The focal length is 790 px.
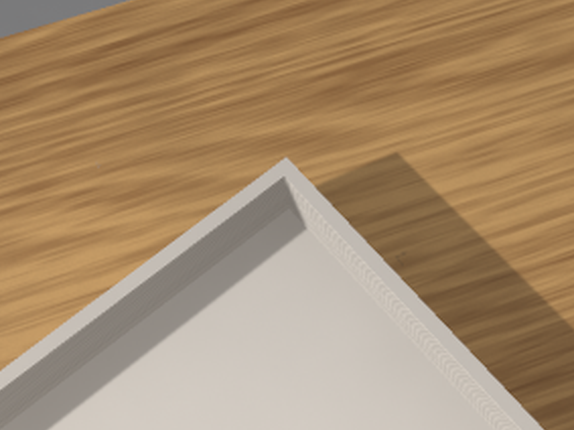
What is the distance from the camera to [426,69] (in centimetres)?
25.5

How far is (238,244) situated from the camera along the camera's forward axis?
0.749ft

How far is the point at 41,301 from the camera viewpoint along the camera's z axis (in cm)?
23.0

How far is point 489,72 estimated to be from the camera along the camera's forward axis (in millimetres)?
254

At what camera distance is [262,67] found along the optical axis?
259 millimetres

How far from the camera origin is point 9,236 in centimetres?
23.9

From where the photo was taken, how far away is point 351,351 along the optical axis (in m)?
0.214
